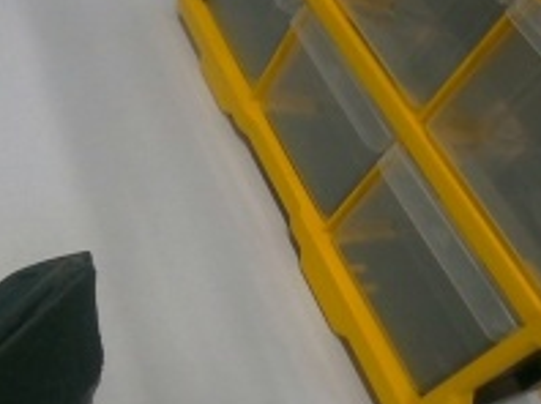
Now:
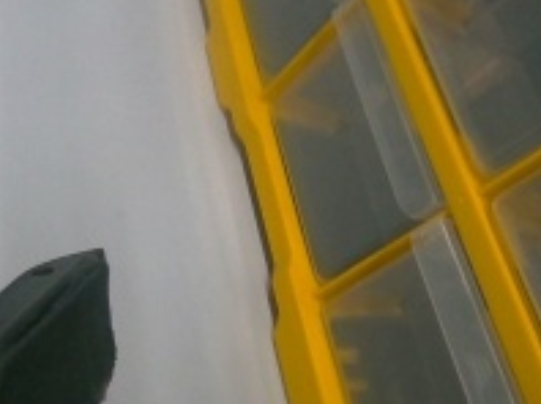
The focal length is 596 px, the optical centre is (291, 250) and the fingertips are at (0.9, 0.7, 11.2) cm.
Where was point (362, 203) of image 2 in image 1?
[346, 159]
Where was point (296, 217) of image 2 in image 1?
[298, 178]
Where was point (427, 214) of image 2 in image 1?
[386, 146]
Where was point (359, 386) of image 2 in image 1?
[371, 288]
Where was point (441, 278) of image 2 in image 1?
[404, 185]
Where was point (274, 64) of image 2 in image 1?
[256, 70]
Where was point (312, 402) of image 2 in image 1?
[339, 304]
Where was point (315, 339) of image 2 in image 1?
[331, 259]
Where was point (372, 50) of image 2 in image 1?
[324, 42]
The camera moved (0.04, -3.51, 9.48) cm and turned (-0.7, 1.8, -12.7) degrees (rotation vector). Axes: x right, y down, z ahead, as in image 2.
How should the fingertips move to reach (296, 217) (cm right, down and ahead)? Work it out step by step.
Match in image 1: (298, 178)
Lens distortion: small
With the camera's turn undone = (298, 178) rotated by (0.7, -1.8, 12.7) degrees = (296, 172)
Disparity in y = 172 - 217 = -45 px
Pixels from centre = 172 - 250 = -78 px
Depth = (focal length * move down - pixels from centre * move ahead) / disparity = (596 * (-3.51) - (-78) * 9.48) / (-45) = (-2091.96 - (-739.44)) / (-45) = -1352.52 / (-45) = 30.1 cm
Right of the camera = (x - centre x) * depth / focal length = (296 - 291) * 30.1 / 596 = 0.3 cm
Down from the camera = (y - centre y) * depth / focal length = (217 - 250) * 30.1 / 596 = -1.7 cm
Offset = (right, down, depth) - fingertips = (0.3, -1.7, 30.1) - (0.9, 0.7, 11.2) = (-0.6, -2.4, 18.9) cm
Between the fingers? no
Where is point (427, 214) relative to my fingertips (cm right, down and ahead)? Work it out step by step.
Match in image 1: (386, 146)
Lens distortion: small
With the camera's turn undone = (386, 146) rotated by (0.7, -1.8, 12.7) degrees = (388, 160)
Disparity in y = 160 - 214 = -54 px
Pixels from centre = 160 - 250 = -90 px
Depth = (focal length * move down - pixels from centre * move ahead) / disparity = (596 * (-3.51) - (-90) * 9.48) / (-54) = (-2091.96 - (-853.2)) / (-54) = -1238.76 / (-54) = 22.9 cm
Right of the camera = (x - centre x) * depth / focal length = (427 - 291) * 22.9 / 596 = 5.2 cm
Down from the camera = (y - centre y) * depth / focal length = (214 - 250) * 22.9 / 596 = -1.4 cm
Offset = (right, down, depth) - fingertips = (5.2, -1.4, 22.9) - (0.9, 0.7, 11.2) = (4.3, -2.1, 11.7) cm
Between the fingers? no
